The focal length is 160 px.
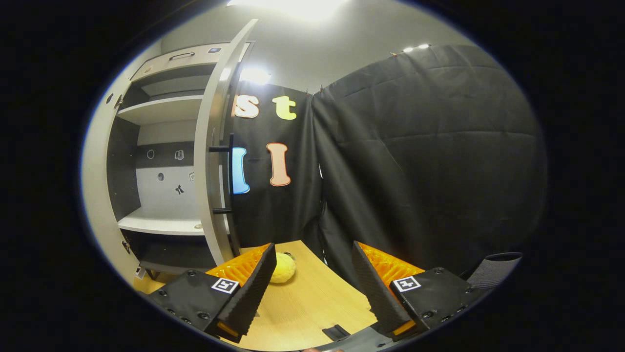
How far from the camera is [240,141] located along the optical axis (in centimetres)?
79.1

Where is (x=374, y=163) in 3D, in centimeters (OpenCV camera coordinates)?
(31.3, -9.8, 75.4)

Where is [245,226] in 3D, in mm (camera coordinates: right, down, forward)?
(-401, 314, 823)

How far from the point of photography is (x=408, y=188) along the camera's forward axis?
24.04 inches

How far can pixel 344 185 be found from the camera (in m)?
0.930

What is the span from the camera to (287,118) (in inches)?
40.49

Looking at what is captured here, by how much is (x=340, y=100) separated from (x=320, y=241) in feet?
3.827

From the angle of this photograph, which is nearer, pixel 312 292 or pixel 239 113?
pixel 312 292

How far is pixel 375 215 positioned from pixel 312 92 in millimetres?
1296

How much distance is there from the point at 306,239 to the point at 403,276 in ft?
3.626

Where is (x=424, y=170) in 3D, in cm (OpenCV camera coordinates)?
(47.1, -4.6, 54.2)

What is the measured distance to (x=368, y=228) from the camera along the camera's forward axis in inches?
31.10

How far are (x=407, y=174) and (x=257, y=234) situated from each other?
0.916m

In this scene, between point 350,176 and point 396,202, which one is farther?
point 350,176

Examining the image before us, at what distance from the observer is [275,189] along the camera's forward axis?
0.930 meters

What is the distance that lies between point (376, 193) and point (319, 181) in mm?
459

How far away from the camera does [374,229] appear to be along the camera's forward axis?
2.518 ft

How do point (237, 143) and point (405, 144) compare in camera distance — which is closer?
point (405, 144)

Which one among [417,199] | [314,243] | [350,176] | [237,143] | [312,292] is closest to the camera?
[312,292]

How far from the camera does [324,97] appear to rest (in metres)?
1.050

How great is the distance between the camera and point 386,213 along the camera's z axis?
71.0 centimetres

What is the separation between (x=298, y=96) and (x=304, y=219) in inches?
43.94

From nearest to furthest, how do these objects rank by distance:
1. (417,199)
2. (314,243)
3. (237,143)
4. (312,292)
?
1. (312,292)
2. (417,199)
3. (237,143)
4. (314,243)
